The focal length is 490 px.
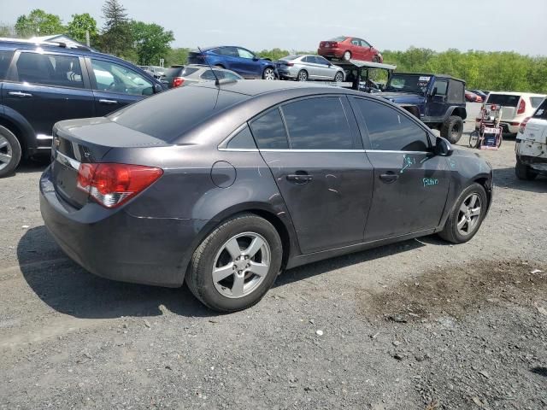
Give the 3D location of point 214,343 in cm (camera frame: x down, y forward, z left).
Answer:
(88, 310, 38)

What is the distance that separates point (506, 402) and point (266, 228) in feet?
5.88

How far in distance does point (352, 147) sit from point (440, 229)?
1600 mm

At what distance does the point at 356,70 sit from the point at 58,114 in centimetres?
1343

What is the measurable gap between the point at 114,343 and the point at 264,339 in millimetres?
940

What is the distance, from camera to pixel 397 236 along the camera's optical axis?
448 cm

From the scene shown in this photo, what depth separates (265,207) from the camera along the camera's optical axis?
3410 millimetres

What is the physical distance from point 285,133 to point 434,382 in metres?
1.95

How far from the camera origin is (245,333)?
10.7ft

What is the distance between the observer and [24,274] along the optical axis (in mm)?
3818

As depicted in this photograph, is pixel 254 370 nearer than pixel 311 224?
Yes

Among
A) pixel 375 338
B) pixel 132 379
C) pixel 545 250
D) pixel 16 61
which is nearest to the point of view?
pixel 132 379

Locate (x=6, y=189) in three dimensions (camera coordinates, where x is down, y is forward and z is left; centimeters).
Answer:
(-20, 621, 338)

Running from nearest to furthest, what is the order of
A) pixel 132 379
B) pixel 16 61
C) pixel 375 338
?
pixel 132 379, pixel 375 338, pixel 16 61

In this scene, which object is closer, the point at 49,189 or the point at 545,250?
the point at 49,189

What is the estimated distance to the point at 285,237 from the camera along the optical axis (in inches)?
144

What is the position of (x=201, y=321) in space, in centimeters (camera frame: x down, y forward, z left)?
(80, 335, 49)

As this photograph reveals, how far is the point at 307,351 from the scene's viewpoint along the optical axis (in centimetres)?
310

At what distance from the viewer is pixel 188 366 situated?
2850 mm

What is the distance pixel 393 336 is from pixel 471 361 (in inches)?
20.0

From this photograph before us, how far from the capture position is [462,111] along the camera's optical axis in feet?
48.1

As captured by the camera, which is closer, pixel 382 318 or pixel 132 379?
pixel 132 379

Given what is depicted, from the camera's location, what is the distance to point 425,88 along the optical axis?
1338cm
